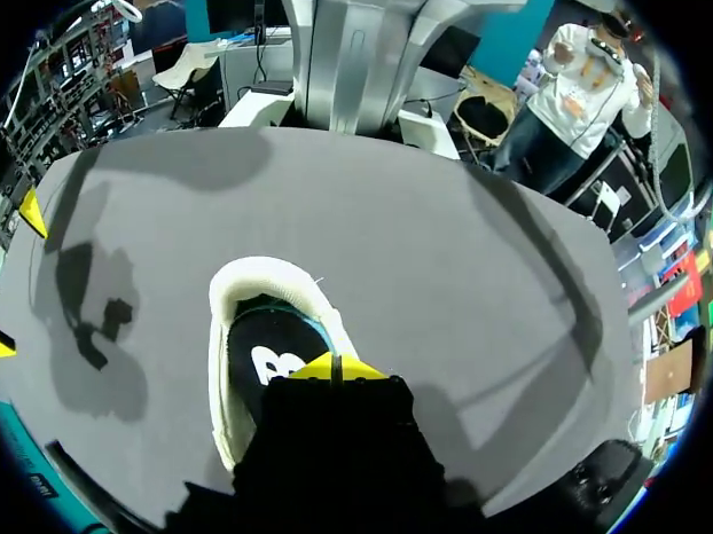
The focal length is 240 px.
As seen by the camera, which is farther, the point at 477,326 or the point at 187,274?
the point at 477,326

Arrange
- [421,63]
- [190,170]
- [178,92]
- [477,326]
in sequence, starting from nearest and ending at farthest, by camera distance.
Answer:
[477,326] → [190,170] → [421,63] → [178,92]

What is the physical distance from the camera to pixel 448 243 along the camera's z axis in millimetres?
264

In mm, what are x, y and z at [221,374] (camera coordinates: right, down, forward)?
(-68, 55, 102)

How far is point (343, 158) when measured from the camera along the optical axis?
0.965ft

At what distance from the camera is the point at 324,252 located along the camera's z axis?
0.756 feet

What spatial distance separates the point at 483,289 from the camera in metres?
0.246

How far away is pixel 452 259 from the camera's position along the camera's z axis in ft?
0.836

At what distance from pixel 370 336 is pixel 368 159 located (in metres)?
0.225

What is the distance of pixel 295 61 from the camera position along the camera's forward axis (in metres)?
0.463

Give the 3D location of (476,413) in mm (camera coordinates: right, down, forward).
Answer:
(118, 142, 184)

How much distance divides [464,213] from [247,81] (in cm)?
102.4

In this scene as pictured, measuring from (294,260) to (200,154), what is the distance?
22.4 cm

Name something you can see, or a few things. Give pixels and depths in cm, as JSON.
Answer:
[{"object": "black insole", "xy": [266, 360], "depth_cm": 10.8}]

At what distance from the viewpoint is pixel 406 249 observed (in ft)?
0.817

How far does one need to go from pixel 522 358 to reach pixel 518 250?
150 millimetres

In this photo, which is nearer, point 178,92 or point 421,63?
point 421,63

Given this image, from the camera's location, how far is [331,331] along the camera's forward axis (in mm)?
112
